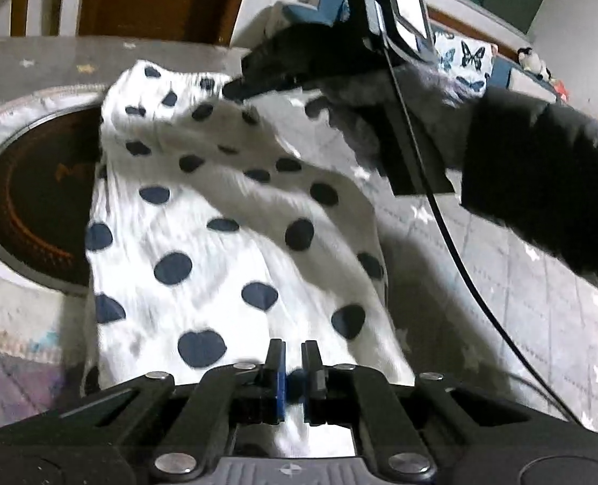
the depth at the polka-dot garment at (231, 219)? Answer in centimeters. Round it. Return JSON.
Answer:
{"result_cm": 25}
